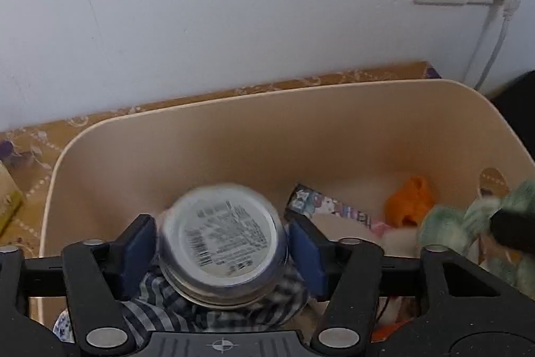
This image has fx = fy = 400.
Prompt: Could the gripper sweep through the whole left half of the photo and hit the part of the blue checked cloth seen at (x=161, y=308)? Answer in JSON.
Response: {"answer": "yes"}

Prompt: Want the blue checked cloth seen at (x=161, y=308) closer to the image centre? Push it from which side, right or left? Answer in JSON.
Response: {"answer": "left"}

